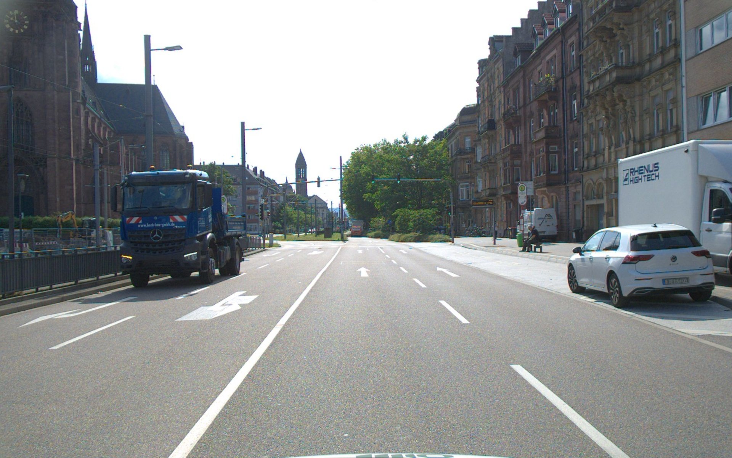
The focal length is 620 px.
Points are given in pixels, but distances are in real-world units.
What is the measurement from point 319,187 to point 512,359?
4865 cm

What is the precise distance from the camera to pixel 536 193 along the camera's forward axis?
5219 centimetres

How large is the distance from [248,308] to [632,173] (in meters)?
11.8

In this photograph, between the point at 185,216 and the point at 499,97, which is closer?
the point at 185,216

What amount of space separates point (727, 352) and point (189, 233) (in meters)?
15.3

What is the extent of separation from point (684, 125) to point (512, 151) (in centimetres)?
2991

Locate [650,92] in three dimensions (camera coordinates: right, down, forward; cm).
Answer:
(1541, -699, 3411)

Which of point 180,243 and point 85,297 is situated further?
point 180,243

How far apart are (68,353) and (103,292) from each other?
998 cm

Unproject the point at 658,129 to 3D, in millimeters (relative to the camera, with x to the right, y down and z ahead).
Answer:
(15739, -5022, 33785)

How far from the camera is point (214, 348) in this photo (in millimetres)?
7968

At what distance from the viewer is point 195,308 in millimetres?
12675

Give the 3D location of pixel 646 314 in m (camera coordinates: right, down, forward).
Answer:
(4.80, 1.49, 10.78)

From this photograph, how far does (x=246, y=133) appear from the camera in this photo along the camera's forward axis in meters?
45.3

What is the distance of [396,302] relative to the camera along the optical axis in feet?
42.1

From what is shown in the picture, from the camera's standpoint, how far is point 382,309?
11.6m

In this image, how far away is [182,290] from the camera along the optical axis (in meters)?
16.9

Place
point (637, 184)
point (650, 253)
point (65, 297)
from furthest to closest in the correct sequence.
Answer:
point (637, 184)
point (65, 297)
point (650, 253)

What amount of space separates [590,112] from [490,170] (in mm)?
30555

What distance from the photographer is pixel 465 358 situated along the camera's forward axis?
726 centimetres

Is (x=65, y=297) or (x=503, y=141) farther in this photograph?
(x=503, y=141)

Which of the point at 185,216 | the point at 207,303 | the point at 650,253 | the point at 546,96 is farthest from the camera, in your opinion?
the point at 546,96

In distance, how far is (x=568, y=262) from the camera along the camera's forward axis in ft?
47.7
